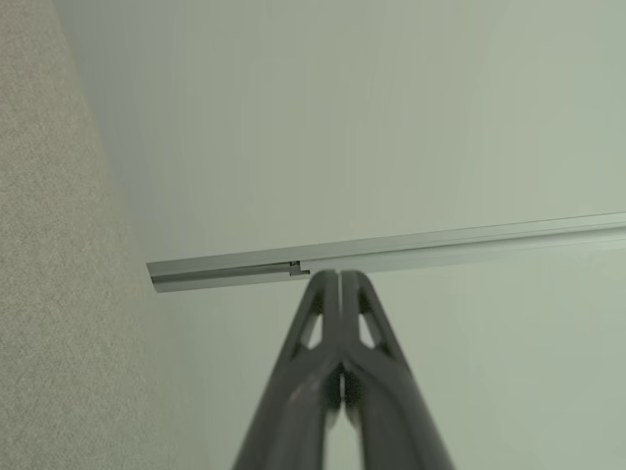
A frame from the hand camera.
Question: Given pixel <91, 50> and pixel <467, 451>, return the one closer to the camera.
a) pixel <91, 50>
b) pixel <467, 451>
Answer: a

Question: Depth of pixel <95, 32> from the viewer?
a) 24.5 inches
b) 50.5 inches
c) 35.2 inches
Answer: a

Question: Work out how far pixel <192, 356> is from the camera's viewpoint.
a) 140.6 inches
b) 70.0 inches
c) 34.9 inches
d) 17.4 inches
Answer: c

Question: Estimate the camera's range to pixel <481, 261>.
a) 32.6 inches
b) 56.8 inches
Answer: a

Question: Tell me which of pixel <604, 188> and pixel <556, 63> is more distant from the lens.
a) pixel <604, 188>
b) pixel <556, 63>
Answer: a

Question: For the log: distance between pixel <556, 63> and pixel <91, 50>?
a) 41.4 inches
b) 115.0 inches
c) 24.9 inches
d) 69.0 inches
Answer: c

